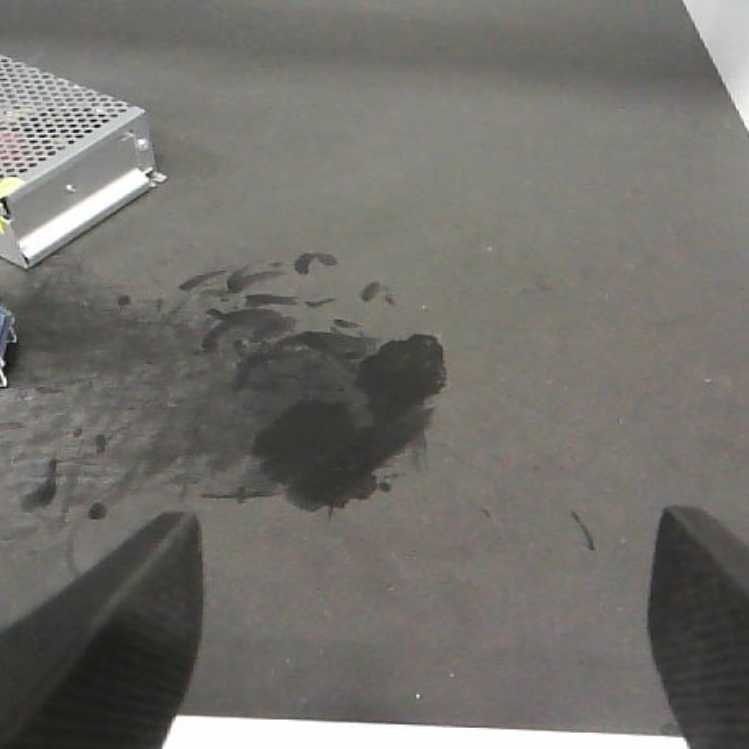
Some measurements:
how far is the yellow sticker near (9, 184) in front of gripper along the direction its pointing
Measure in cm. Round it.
28 cm.
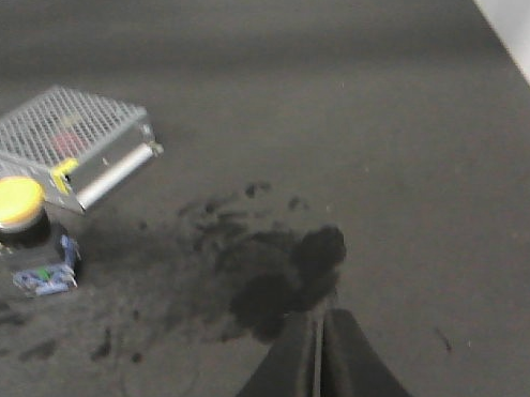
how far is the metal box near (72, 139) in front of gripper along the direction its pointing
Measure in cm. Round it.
33 cm.
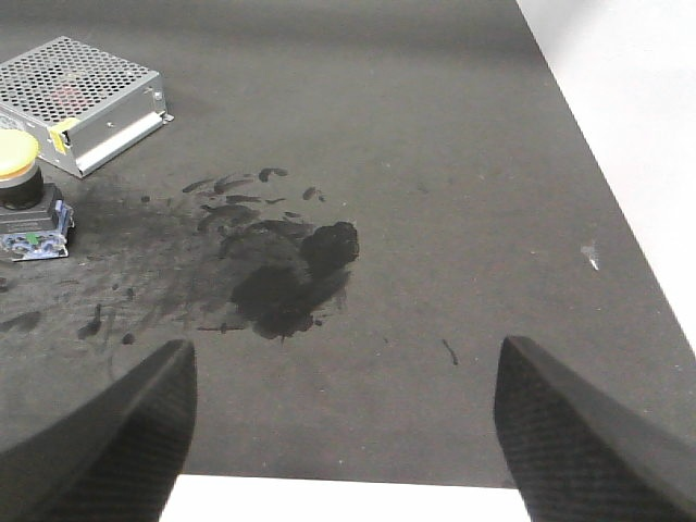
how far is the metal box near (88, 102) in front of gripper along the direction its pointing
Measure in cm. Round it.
31 cm.
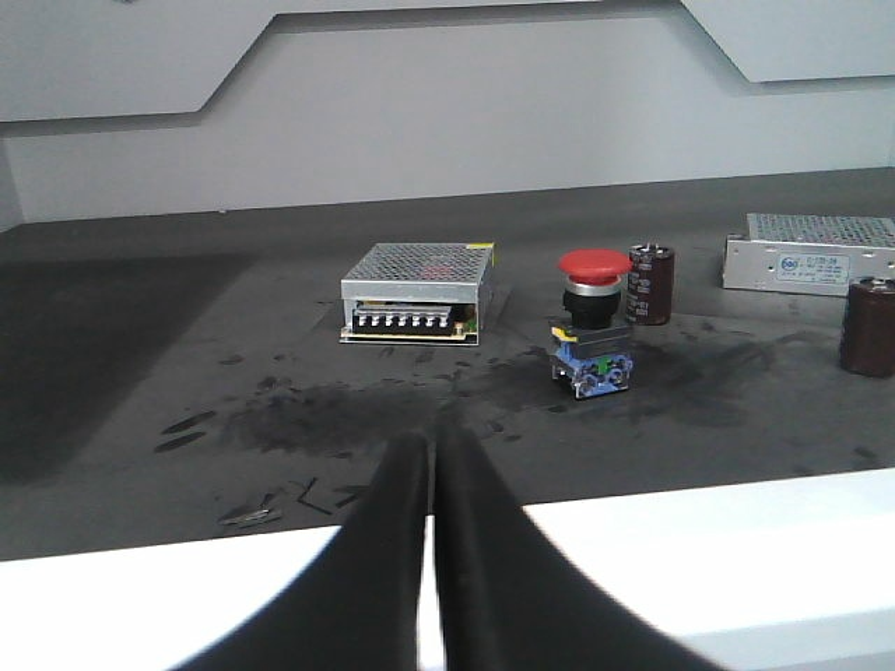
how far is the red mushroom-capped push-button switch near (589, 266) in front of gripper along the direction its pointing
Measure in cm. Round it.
25 cm.
